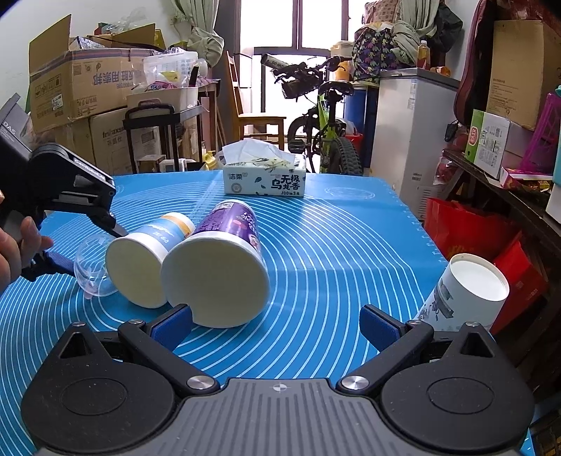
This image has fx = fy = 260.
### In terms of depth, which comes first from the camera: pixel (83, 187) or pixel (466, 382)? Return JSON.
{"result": "pixel (466, 382)"}

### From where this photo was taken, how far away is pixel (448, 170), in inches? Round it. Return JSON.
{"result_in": 37}

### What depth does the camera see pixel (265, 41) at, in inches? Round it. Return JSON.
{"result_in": 85}

